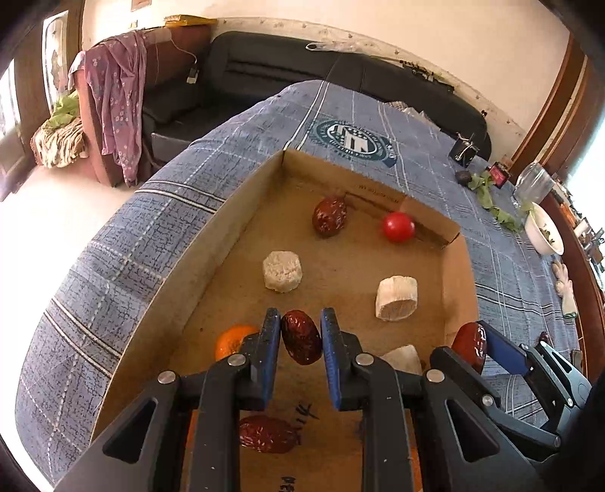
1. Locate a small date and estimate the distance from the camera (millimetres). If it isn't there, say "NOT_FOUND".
column 301, row 342, 106 mm
